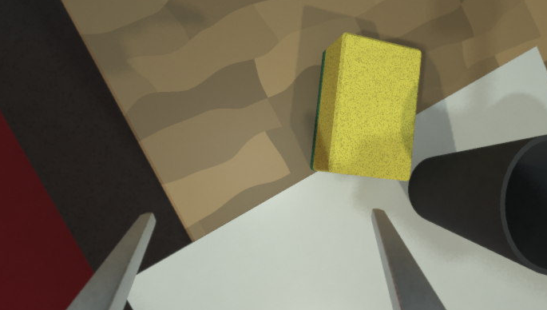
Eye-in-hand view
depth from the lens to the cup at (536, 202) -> approx. 21.0 cm
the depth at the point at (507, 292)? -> approx. 27.5 cm
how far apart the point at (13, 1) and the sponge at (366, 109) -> approx. 99.5 cm
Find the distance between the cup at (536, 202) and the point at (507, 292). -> approx. 11.1 cm
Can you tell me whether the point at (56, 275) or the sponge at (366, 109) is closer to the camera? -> the sponge at (366, 109)
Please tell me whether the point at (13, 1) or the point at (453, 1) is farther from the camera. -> the point at (13, 1)
